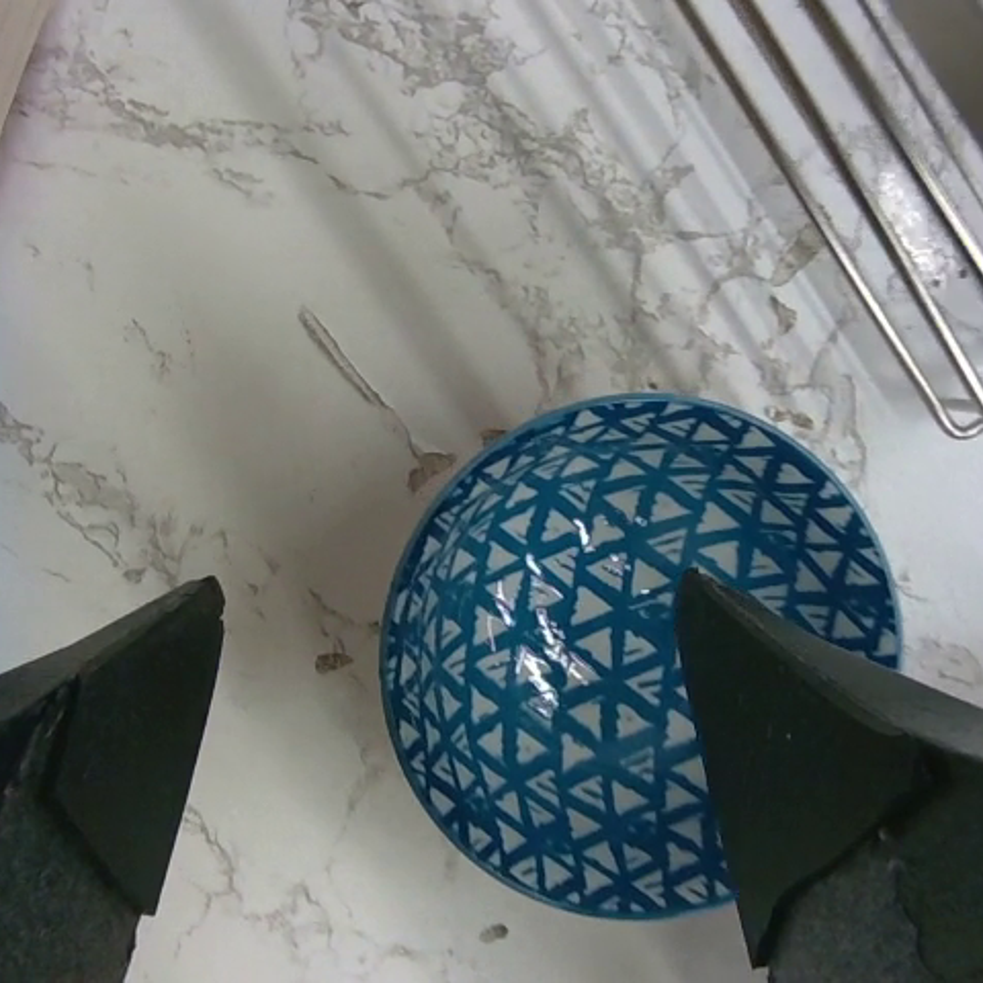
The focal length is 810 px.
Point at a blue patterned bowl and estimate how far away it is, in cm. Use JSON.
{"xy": [537, 711], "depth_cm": 21.9}
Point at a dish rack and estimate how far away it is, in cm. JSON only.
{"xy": [969, 93], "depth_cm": 23.4}
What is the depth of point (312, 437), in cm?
22.8
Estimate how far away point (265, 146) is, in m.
0.225
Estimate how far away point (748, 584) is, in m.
0.214
